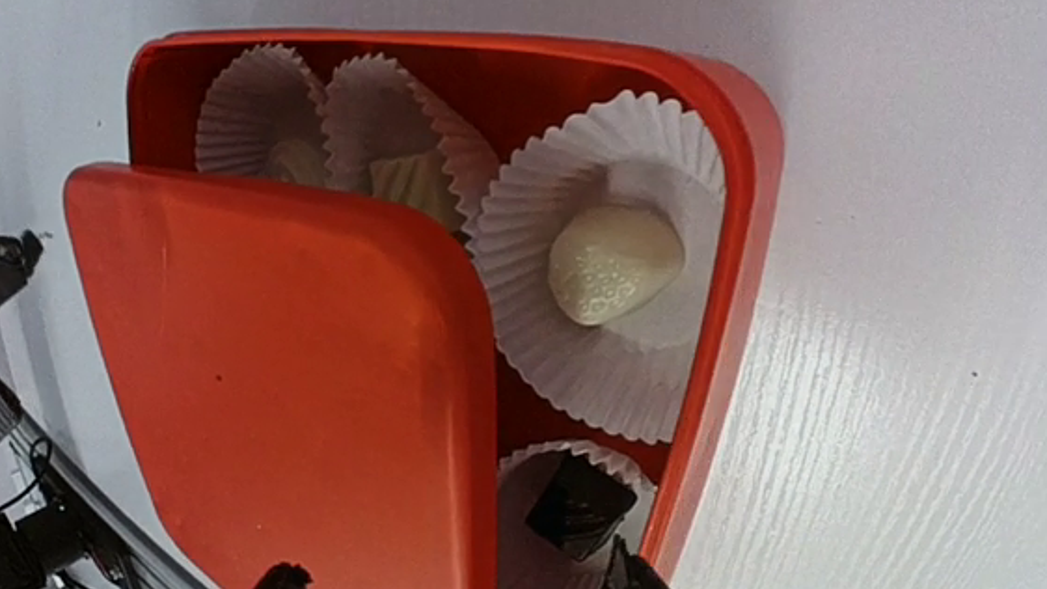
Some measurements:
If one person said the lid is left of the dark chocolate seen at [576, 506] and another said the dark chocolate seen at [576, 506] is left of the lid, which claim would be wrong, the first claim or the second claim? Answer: the second claim
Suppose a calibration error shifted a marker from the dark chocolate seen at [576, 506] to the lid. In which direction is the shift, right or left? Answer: left
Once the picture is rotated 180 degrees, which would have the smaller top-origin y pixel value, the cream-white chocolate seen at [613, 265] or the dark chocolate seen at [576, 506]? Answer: the dark chocolate
